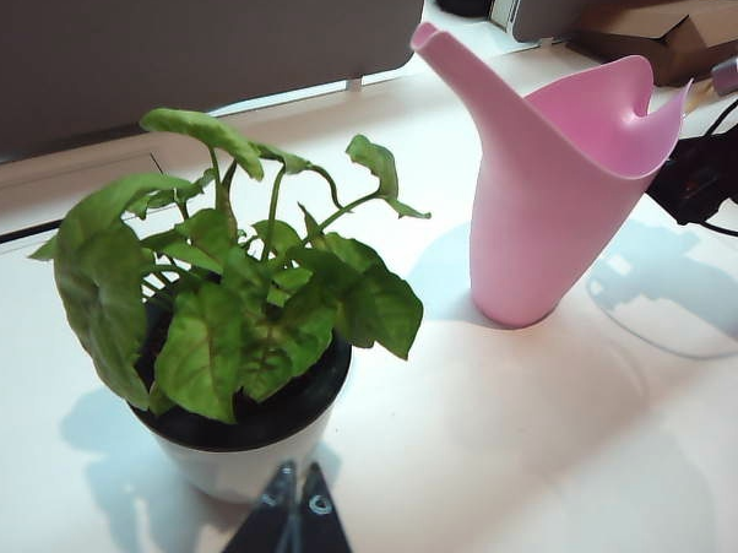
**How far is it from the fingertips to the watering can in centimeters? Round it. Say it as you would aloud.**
Thirty-one centimetres.

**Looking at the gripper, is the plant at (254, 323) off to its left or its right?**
Left.

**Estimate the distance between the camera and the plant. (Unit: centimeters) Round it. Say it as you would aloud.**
Twenty-five centimetres.

